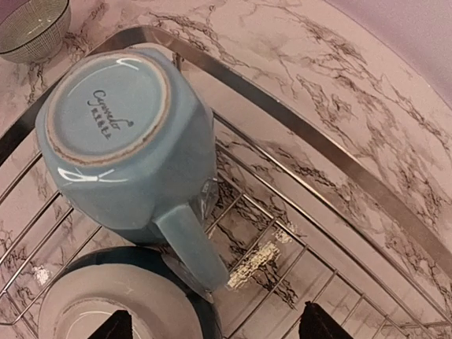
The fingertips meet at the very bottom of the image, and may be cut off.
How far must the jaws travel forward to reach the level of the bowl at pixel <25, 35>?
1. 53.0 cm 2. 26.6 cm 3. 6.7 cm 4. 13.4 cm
2. 26.6 cm
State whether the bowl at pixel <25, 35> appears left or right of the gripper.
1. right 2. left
2. left
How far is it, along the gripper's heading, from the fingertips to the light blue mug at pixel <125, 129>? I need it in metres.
0.024 m
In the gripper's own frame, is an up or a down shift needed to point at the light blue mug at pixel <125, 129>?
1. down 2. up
2. up
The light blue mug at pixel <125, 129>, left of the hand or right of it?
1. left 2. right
1. left
